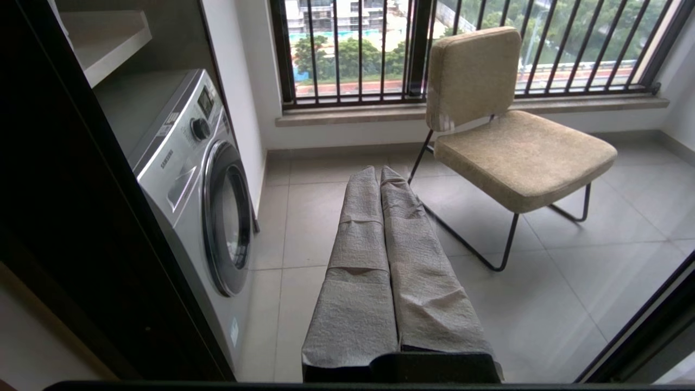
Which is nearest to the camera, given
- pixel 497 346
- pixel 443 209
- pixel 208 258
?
pixel 208 258

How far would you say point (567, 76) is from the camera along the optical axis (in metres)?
2.058

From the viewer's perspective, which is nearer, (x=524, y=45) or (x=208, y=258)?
(x=208, y=258)

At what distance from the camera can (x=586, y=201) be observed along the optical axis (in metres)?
1.590

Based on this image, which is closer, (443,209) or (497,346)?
(497,346)

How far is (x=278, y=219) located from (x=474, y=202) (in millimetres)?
989

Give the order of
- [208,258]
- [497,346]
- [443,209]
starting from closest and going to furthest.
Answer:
[208,258]
[497,346]
[443,209]

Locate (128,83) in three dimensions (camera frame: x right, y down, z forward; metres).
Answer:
(-0.637, -0.362, 1.039)

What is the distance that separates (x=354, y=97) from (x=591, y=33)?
132.1 cm

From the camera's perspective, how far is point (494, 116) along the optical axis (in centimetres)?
176.9

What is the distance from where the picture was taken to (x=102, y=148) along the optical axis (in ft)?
1.215

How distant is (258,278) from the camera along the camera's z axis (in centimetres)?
147.9

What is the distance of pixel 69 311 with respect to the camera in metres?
0.464

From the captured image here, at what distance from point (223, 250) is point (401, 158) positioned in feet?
4.575

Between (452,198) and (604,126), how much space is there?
1162 millimetres

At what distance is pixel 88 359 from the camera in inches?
19.88

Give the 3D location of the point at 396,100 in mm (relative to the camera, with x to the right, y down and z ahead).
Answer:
(288, -613, 2065)

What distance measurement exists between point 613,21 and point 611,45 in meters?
0.142

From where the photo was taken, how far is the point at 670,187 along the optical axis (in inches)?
73.43

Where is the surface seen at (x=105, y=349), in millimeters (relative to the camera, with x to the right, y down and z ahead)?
(-349, 206, 519)

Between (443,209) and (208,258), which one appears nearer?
(208,258)

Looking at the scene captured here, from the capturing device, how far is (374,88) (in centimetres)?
202.9

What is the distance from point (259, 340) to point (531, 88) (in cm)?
200.9
